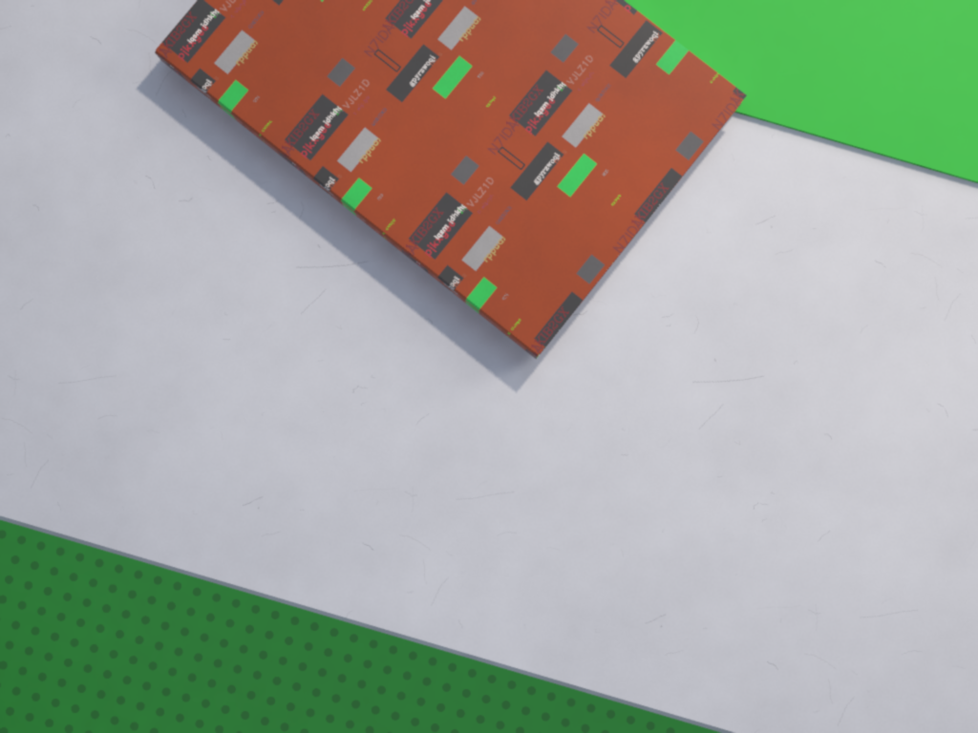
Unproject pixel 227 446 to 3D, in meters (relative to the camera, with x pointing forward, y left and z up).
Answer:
(0.536, 0.116, -0.035)

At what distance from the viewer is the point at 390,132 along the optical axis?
0.532m

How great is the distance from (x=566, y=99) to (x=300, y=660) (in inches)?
29.45

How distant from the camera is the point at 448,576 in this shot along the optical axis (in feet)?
1.745

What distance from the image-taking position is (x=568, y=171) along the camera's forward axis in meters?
0.531

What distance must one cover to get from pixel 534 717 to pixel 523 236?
71.4 centimetres

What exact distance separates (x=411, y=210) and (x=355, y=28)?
0.086 meters

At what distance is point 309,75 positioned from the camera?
53.4 centimetres

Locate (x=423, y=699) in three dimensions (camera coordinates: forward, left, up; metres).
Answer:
(1.131, 0.061, -0.311)

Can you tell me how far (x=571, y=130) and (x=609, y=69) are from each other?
0.032 m

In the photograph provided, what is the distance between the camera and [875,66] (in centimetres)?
54.7

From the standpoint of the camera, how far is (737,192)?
54.5 centimetres

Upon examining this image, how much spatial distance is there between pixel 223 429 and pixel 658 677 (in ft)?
0.723

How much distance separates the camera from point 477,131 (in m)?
0.532

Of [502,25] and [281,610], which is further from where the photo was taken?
[281,610]

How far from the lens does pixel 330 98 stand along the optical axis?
533 mm

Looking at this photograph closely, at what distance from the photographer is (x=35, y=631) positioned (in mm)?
1135

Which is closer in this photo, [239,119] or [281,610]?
[239,119]

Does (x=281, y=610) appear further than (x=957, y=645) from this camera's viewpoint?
Yes

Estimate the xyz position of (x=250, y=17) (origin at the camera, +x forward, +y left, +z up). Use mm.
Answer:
(536, 106, 155)

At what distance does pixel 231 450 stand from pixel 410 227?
127mm
